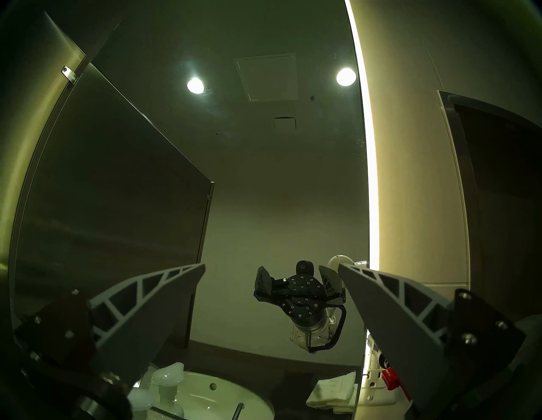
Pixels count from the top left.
- Can you see whether the surface at (448,263) or the surface at (400,164) is farther from the camera?
= surface at (400,164)
- the depth at the surface at (397,171) (centimeters)? Leave out the unit.
= 28.5
- Quick one: the surface at (452,99) or the surface at (252,203), which is farther out from the camera?
= surface at (252,203)
- What depth does the camera see the surface at (412,175) at (centimeters)? Leave out the unit.
= 28.0
- Estimate depth: the surface at (304,39). Measure in centimeters. Leave out the unit.
= 105.9
- Judging from the image, how far is the surface at (400,164) from the surface at (397,171) (centimeters)? Leave out the unit.
= 1.2
- Based on this photo, what's the distance between the surface at (252,203) and the surface at (304,39) (centimeters)? Leave out the unit.
= 109.7
